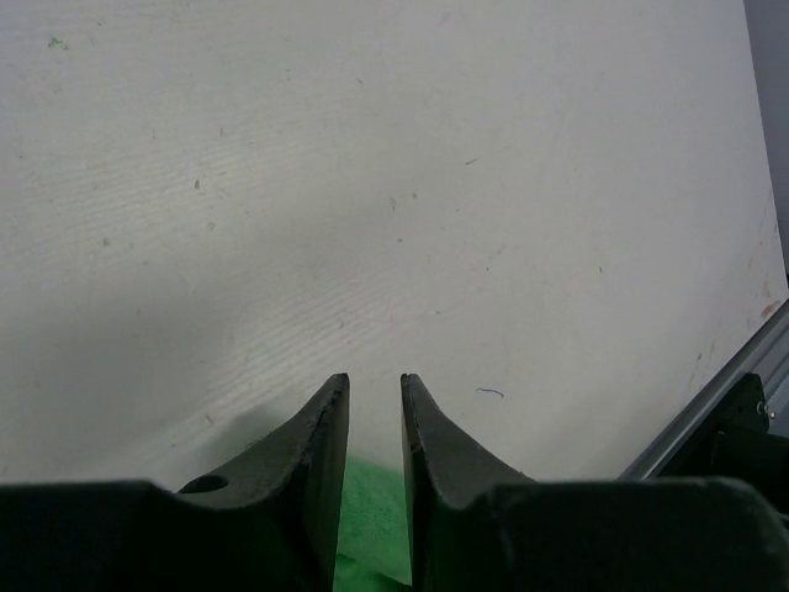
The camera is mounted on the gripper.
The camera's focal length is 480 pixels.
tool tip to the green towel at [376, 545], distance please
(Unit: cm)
11.2 centimeters
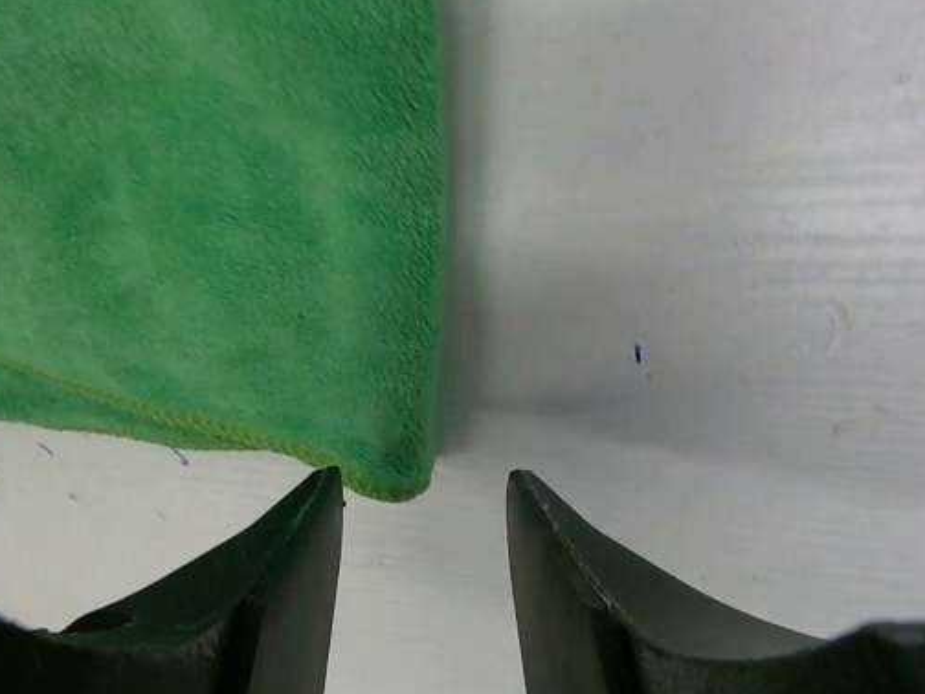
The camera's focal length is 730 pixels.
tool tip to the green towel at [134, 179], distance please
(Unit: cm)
8.8 centimeters
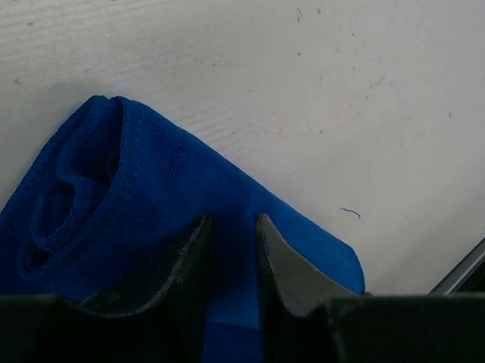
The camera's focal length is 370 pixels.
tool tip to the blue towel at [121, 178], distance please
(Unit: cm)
5.1 centimeters
